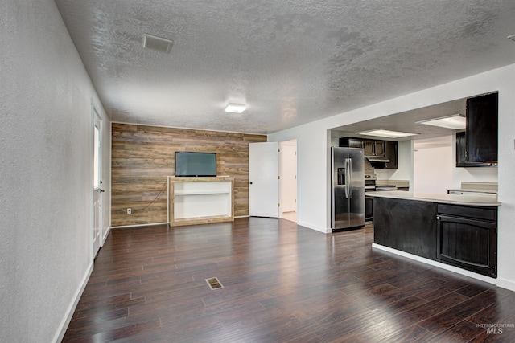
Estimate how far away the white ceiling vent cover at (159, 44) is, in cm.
220.0
